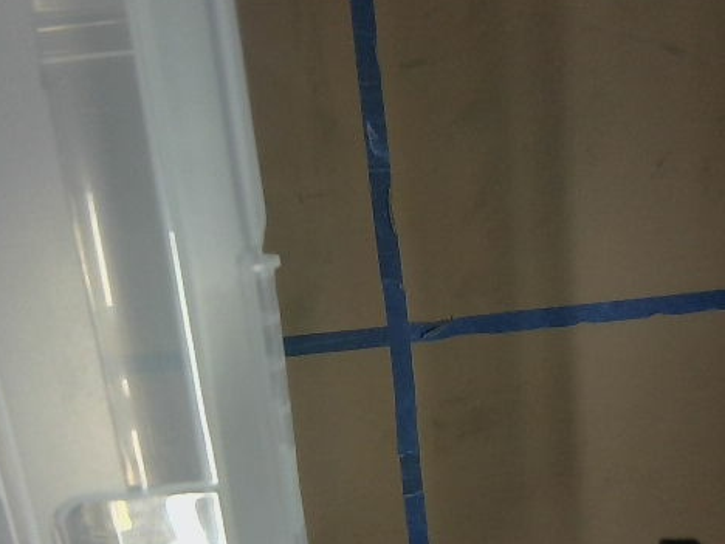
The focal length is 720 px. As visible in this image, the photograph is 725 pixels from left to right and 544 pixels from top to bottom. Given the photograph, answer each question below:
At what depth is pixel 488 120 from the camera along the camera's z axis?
316 millimetres

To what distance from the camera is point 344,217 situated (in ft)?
1.069

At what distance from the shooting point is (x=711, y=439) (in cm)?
34.9

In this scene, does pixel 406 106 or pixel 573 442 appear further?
pixel 573 442

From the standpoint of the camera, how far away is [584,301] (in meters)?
0.334

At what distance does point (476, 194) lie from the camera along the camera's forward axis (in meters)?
0.323

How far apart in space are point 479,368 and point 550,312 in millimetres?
43

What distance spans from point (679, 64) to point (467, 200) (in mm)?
107

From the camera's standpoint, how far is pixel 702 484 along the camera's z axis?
354 millimetres

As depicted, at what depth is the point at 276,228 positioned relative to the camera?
12.87 inches

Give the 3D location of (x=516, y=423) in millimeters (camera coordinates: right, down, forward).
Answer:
(75, 74, 348)

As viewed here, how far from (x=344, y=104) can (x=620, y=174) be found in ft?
0.414

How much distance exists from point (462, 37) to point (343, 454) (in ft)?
0.658

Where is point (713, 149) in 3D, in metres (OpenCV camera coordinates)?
(0.156, -0.054, 0.318)

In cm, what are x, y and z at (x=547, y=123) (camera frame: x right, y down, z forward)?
(8.1, -6.5, 31.6)

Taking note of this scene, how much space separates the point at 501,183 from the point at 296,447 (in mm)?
159

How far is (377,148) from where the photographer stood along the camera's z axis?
0.319m

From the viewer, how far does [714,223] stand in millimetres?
326

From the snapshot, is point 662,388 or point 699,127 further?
point 662,388

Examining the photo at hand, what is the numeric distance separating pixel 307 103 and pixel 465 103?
0.224ft
